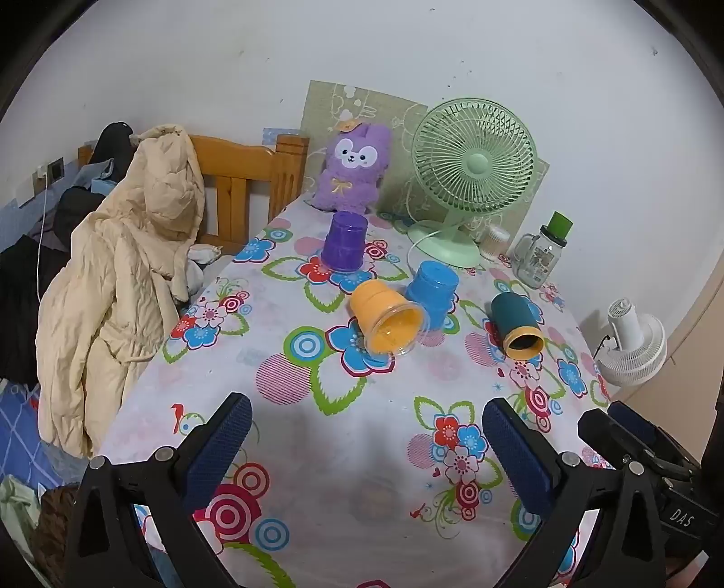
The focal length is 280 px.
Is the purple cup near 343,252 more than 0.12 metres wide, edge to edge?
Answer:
No.
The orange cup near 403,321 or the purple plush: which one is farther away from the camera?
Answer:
The purple plush.
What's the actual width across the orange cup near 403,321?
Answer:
0.093 metres.
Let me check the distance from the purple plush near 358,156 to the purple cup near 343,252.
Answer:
0.257 metres.
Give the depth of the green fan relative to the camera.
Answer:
0.356 metres.
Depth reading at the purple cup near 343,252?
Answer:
0.397 metres.
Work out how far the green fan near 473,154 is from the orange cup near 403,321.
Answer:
0.290 metres.
